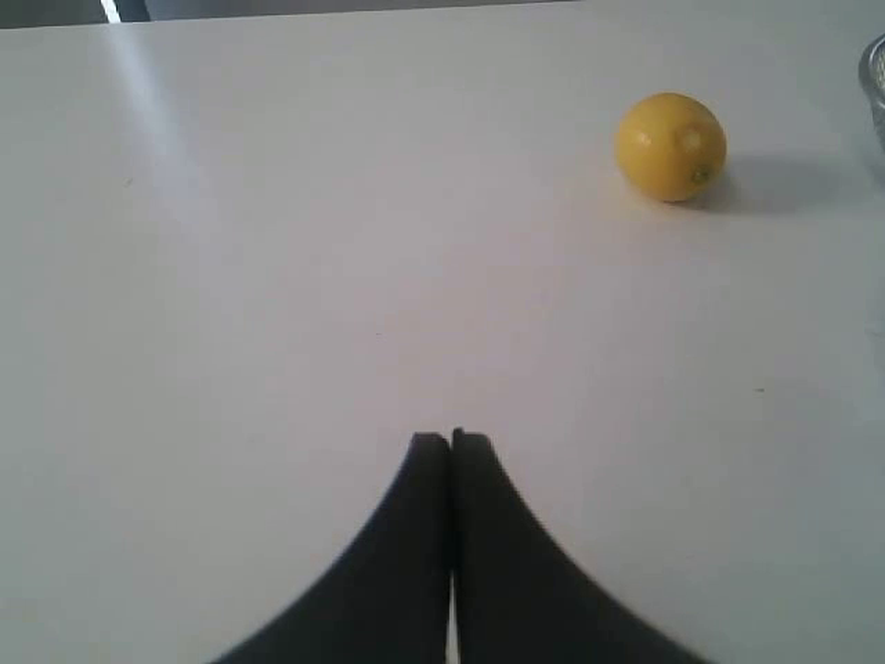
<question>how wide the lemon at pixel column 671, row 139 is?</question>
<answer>roughly 6.3 centimeters</answer>
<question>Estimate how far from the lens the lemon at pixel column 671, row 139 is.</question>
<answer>roughly 37.3 centimeters</answer>
